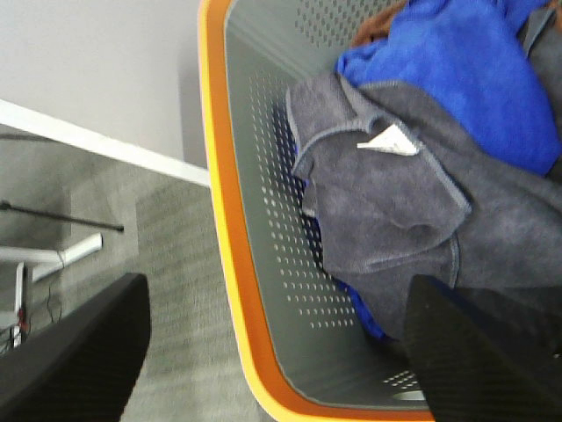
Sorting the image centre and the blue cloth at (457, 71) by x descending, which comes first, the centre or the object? the object
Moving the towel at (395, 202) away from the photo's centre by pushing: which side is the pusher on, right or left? left
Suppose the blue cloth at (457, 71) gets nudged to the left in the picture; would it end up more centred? yes
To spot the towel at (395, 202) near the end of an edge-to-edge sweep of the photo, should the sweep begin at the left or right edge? left
